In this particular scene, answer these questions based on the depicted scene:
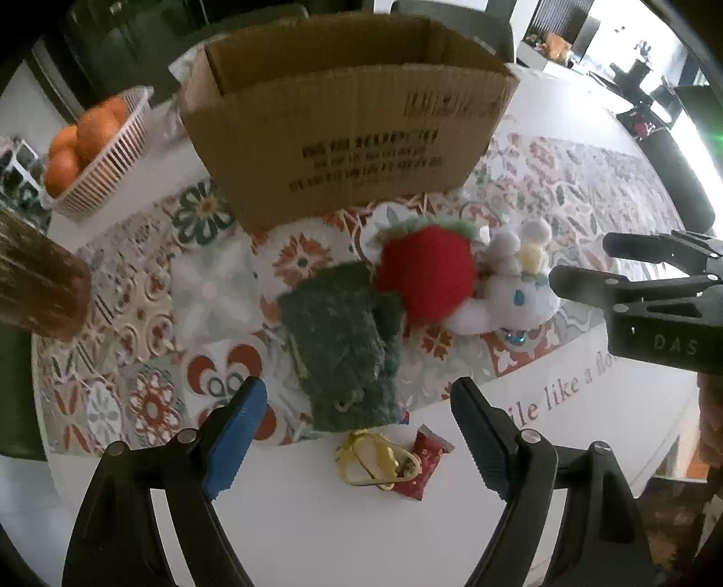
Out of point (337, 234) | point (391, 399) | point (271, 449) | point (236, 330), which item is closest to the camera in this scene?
point (391, 399)

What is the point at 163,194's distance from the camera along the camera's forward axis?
26.3cm

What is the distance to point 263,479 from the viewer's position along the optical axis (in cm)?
19.5

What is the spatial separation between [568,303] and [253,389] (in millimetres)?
309

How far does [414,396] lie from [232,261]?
204 mm

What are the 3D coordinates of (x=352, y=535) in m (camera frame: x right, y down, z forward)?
(-0.005, 0.201, 0.183)

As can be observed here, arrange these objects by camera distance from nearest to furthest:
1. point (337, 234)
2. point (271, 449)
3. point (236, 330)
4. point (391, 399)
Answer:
point (391, 399)
point (271, 449)
point (236, 330)
point (337, 234)

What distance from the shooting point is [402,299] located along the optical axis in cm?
18.4

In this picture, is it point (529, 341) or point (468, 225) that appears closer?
point (468, 225)

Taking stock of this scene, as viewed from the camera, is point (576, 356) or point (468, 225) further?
point (576, 356)

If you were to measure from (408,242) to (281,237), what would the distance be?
0.415 feet

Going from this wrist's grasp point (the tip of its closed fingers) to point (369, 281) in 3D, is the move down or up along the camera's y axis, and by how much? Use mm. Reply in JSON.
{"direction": "up", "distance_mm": 53}

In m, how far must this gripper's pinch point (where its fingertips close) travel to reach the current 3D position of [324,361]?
0.055

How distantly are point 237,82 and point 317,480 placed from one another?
380 mm

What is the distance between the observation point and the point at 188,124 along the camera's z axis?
110mm

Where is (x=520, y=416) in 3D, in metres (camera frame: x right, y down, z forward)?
(0.152, 0.103, 0.213)

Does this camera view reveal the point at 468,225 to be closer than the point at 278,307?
Yes

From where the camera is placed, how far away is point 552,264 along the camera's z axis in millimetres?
253

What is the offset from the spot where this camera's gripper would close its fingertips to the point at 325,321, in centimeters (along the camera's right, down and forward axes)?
(-2.2, -2.5, 5.9)

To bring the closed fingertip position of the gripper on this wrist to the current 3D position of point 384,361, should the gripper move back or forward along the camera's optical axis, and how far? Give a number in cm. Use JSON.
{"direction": "forward", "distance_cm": 4.7}

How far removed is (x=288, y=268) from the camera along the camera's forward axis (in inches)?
9.52

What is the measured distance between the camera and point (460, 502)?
19.2 centimetres

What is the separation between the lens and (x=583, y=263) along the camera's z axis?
0.256 metres

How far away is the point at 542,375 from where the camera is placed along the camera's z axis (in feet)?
0.732

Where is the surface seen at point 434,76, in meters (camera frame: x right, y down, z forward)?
(0.047, -0.140, 0.121)

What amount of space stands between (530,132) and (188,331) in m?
0.535

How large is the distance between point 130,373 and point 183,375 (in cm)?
7.6
